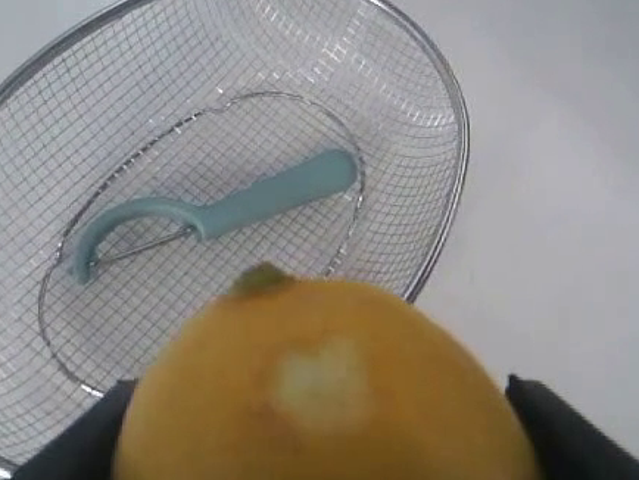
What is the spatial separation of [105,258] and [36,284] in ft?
0.118

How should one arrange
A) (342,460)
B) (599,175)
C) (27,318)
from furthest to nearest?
1. (599,175)
2. (27,318)
3. (342,460)

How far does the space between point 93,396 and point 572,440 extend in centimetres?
29.8

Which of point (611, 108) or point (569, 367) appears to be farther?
point (611, 108)

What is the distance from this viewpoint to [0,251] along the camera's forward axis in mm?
367

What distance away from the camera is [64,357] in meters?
0.357

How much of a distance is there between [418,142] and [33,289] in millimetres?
222

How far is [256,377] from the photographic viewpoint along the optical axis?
86mm

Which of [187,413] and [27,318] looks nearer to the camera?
[187,413]

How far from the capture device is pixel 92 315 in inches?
14.53

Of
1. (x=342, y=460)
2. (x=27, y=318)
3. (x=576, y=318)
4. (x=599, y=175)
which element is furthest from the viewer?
(x=599, y=175)

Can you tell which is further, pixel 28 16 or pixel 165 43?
pixel 28 16

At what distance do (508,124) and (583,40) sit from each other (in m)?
0.104

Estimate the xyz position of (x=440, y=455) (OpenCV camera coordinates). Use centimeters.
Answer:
(1.4, 2.5, 8.3)

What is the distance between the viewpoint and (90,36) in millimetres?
379

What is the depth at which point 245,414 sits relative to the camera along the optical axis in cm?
8.4

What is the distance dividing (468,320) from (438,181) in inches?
3.13

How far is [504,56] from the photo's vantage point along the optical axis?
0.501 m

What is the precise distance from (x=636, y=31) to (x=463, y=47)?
5.47 inches

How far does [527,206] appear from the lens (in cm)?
44.7

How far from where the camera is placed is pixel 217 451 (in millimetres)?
82

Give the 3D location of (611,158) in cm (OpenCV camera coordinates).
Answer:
(19.0, -5.3, 47.4)

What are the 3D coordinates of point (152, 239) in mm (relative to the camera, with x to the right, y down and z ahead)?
(-90, 0, 392)
